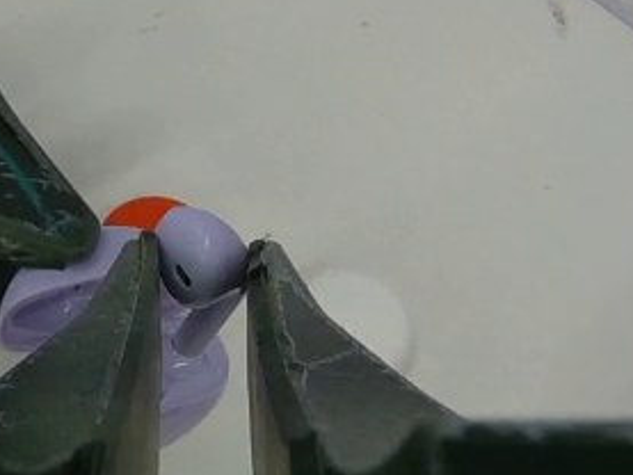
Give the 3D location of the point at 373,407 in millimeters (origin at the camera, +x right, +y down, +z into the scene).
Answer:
(5, 15, 82)

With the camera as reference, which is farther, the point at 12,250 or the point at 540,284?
the point at 540,284

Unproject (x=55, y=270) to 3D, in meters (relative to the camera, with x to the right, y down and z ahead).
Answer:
(-0.051, 0.007, 0.173)

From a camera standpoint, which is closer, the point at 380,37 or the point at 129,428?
the point at 129,428

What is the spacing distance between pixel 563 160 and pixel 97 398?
40.8 centimetres

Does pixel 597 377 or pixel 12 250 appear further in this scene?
pixel 597 377

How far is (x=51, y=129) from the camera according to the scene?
39.0cm

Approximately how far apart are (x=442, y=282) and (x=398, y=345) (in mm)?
56

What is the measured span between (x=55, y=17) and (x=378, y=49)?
6.68 inches

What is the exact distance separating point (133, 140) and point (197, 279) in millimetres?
272

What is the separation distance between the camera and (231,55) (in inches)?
17.51

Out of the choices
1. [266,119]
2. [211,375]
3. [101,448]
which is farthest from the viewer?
[266,119]

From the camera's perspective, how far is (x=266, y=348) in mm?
99

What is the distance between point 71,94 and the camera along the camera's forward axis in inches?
15.92

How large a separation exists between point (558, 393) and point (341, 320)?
98mm

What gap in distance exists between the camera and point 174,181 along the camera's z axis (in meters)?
0.391

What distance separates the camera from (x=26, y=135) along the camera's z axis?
0.188 metres

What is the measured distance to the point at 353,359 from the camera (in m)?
0.096

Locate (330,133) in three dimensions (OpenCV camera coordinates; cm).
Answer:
(0.6, -5.1, 43.1)

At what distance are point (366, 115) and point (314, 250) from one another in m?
0.090

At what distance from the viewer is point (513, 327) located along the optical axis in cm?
39.2

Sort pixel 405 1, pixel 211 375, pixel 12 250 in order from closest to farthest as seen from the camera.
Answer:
pixel 12 250, pixel 211 375, pixel 405 1

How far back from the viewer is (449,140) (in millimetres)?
448
